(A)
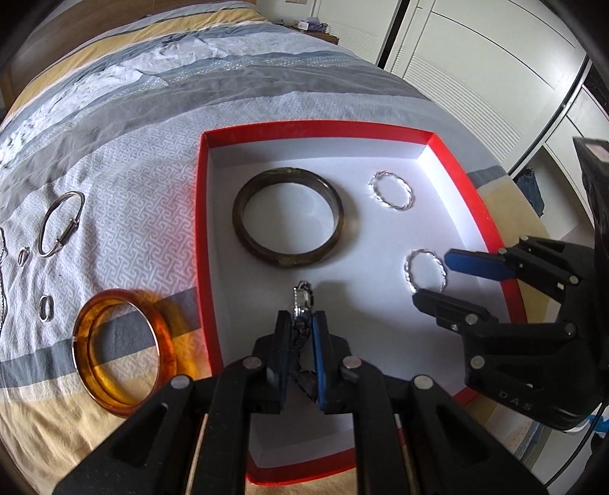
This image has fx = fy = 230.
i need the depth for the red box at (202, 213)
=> Roughly 10.8 cm.
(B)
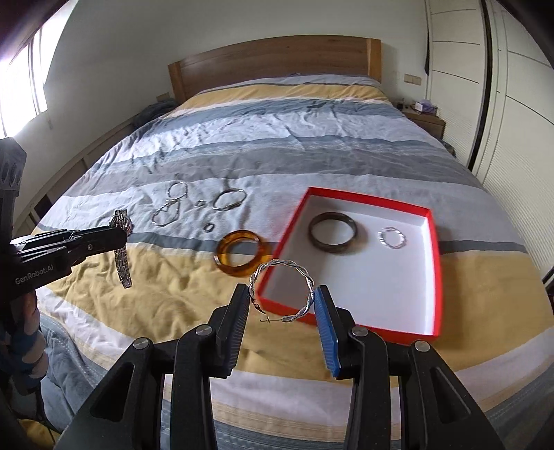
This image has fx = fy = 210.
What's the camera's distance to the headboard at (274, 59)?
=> Roughly 128.4 cm from the viewpoint.
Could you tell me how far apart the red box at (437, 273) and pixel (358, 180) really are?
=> Somewhere around 24.5 cm.
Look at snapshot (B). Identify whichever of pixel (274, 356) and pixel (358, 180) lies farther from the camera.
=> That would be pixel (358, 180).
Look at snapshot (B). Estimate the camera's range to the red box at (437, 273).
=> 20.7 cm.
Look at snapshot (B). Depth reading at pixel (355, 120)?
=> 73.1 cm.
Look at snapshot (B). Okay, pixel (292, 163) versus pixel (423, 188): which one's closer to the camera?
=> Pixel (423, 188) is closer.
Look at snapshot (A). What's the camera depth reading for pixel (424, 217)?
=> That's 17.7 cm.
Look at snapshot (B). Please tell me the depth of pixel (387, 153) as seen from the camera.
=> Maybe 48.4 cm.
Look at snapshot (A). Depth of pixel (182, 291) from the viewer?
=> Estimated at 11.8 cm.
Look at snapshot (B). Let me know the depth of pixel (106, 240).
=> Roughly 13.1 cm.
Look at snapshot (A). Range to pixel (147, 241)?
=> The depth is 12.6 cm.
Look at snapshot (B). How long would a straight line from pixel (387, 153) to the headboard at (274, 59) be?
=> It's about 148.6 cm.
